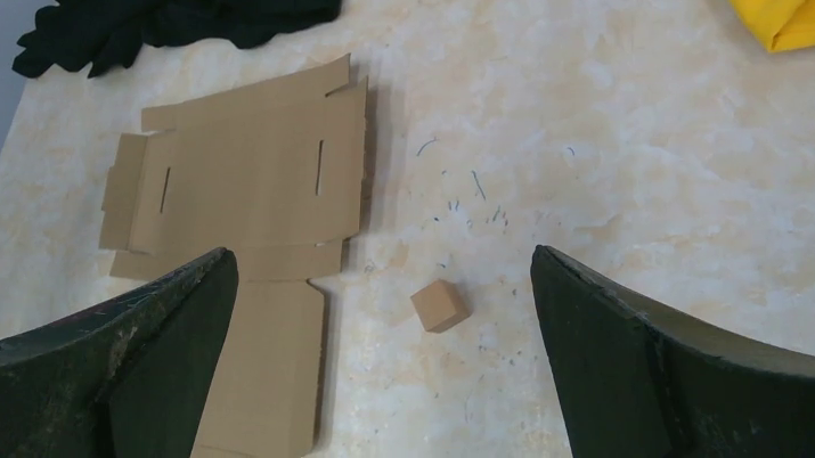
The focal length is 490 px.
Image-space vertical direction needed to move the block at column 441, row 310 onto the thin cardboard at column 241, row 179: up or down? Up.
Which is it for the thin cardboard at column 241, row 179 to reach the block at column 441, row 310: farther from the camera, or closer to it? Closer.
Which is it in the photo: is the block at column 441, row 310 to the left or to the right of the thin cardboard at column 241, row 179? Right.
